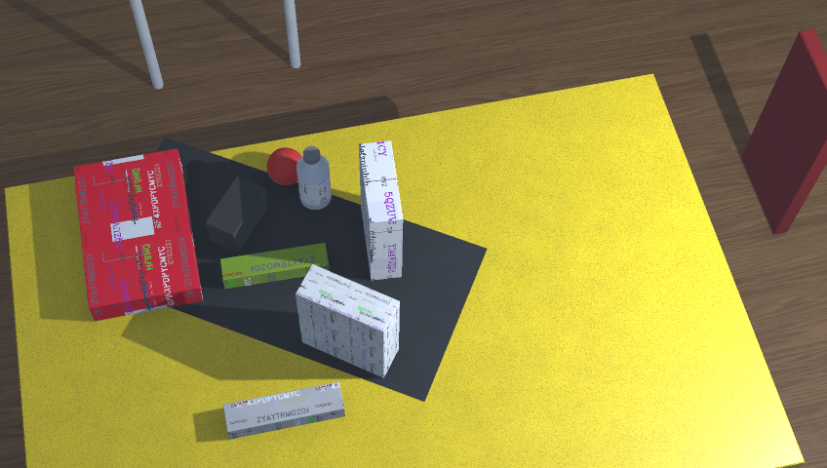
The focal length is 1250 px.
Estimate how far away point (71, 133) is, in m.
3.33
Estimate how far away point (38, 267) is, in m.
2.22
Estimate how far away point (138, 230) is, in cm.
219.7
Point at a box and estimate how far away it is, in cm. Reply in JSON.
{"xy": [284, 410], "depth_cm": 205.7}
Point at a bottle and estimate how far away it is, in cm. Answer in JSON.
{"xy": [313, 178], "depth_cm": 219.4}
